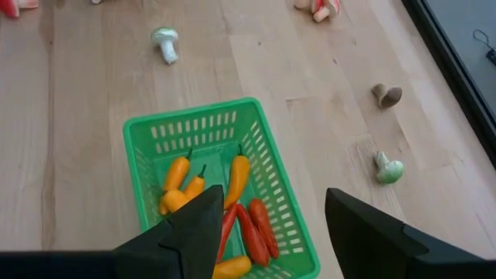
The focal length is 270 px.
Operator: Would a small pan to the right move the brown mushroom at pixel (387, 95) closer to the edge of the picture?
Robot: no
Operator: Suppose the picture were reflected as in a mirror. Where would the gripper sit relative to the brown mushroom, right or left?
Robot: right
